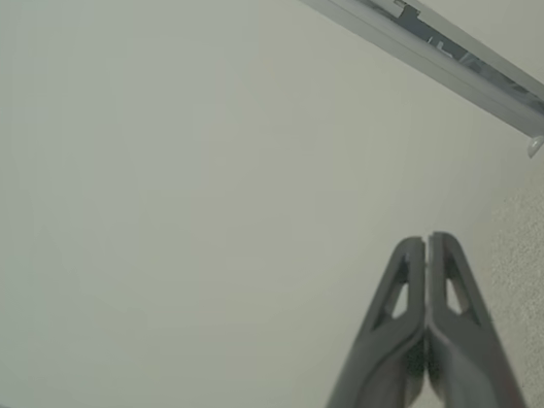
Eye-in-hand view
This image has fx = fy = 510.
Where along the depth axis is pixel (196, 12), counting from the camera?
I'd estimate 27.1 inches.
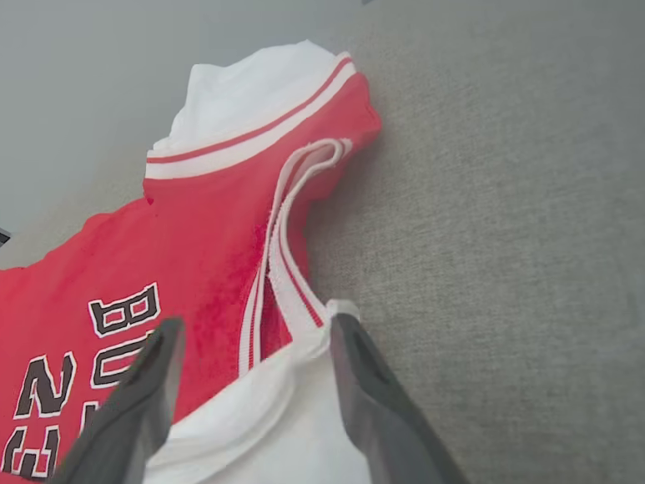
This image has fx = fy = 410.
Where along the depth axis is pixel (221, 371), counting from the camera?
I'd estimate 6.3 inches.
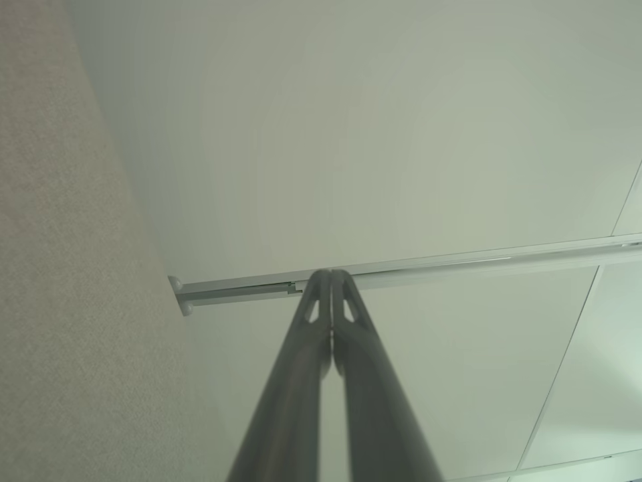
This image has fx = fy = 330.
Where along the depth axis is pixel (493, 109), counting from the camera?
I'd estimate 23.4 inches.
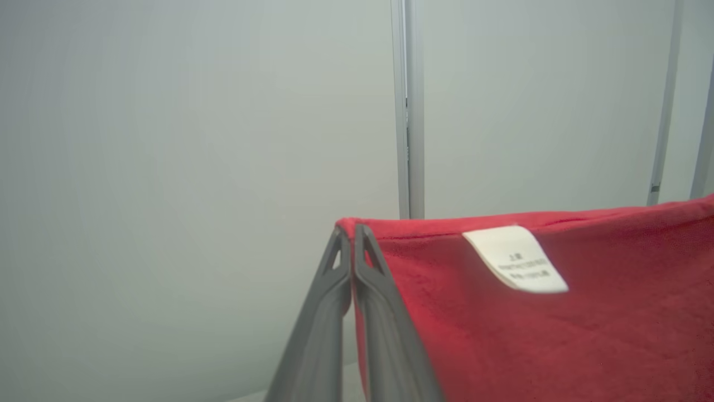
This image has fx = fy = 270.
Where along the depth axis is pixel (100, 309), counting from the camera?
I'd estimate 20.4 inches.
